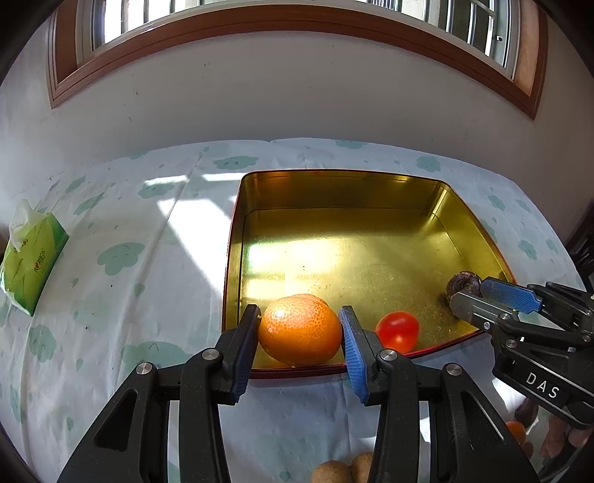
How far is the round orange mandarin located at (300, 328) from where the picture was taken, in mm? about 97 mm
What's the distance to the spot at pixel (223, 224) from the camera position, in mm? about 230 mm
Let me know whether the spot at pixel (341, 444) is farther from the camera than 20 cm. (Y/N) N
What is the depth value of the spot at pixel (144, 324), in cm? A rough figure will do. about 15 cm
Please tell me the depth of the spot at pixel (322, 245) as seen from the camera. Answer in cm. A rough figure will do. about 22 cm
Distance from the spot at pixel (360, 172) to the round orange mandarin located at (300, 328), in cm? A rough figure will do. about 18 cm
